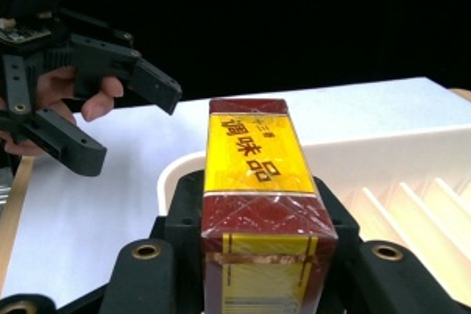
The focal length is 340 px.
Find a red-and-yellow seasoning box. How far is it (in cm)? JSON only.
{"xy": [267, 230], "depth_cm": 6.8}
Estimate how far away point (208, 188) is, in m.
0.078
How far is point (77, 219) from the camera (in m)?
0.264
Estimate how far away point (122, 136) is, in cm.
35.2
